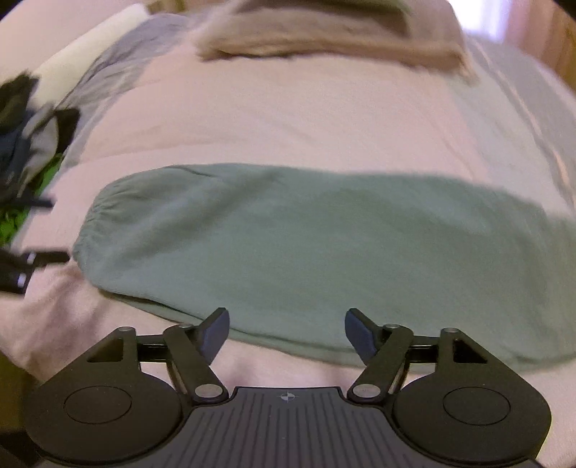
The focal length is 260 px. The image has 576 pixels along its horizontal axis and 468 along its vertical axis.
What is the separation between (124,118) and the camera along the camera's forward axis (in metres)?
0.444

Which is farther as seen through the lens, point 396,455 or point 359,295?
point 359,295

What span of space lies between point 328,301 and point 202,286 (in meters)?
0.115

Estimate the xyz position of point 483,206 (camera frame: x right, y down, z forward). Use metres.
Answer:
(0.210, -0.047, 0.223)

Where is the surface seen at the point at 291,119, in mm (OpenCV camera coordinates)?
(9, -200, 372)

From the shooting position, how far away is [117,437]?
0.121 ft

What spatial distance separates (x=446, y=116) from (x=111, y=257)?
547 millimetres

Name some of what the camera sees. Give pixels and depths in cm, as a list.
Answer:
- sage-green garment (305,244): 24.7 cm
- pink bedspread (270,119): 37.7 cm
- pillows (323,36): 46.4 cm

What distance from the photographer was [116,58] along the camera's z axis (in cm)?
66.7

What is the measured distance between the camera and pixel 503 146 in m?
0.320

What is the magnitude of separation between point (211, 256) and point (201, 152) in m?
0.186

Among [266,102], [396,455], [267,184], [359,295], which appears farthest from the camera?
[266,102]

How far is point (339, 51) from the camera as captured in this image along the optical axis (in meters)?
0.487

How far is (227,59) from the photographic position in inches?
20.09

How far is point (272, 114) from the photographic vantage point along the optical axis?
38.3 centimetres

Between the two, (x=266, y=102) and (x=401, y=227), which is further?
(x=266, y=102)

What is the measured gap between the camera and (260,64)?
475 millimetres

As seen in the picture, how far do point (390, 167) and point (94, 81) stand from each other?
3.210ft
